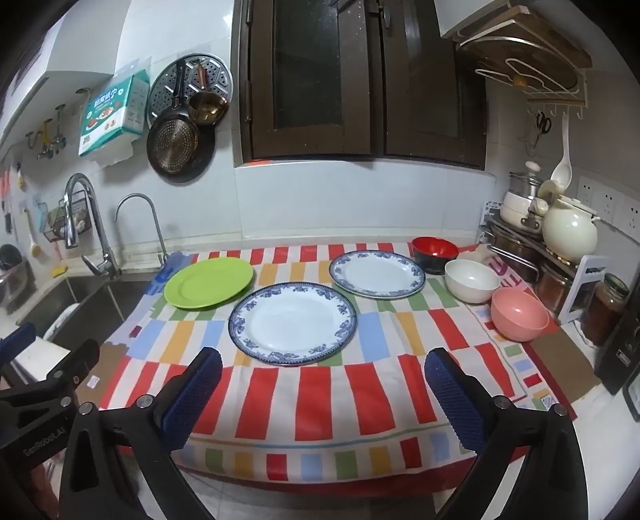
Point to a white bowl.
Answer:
(472,280)

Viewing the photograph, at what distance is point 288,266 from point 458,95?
2.434ft

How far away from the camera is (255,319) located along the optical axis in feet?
1.395

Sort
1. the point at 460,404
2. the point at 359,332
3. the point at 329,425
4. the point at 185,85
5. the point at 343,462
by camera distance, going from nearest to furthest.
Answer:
the point at 460,404 → the point at 343,462 → the point at 329,425 → the point at 359,332 → the point at 185,85

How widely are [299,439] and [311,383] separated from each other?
85 millimetres

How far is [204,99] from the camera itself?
0.432 meters

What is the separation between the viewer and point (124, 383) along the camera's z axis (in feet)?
0.883

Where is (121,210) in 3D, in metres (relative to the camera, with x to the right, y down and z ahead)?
(-0.690, -0.222, 0.610)

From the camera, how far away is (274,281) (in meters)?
0.543

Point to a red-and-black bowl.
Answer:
[434, 249]

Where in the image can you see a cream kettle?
(570, 228)

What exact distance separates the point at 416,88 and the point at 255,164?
0.520m

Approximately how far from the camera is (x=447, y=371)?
0.260ft

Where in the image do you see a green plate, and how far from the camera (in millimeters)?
(208, 283), 534 millimeters

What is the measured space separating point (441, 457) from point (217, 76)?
2.832 feet

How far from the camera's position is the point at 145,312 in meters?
0.449

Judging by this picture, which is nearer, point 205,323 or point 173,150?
point 205,323

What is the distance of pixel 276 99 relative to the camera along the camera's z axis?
21.19 inches

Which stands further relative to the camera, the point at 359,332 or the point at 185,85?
the point at 185,85

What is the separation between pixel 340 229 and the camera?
2.220ft

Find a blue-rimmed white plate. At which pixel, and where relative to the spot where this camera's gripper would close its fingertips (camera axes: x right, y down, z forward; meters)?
(291, 323), offset (-0.057, 0.047, 0.292)

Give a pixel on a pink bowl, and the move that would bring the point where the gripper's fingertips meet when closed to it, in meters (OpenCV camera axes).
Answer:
[519,314], offset (0.387, 0.041, 0.242)

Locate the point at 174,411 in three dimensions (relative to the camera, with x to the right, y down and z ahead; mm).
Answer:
(-48, 44, 60)
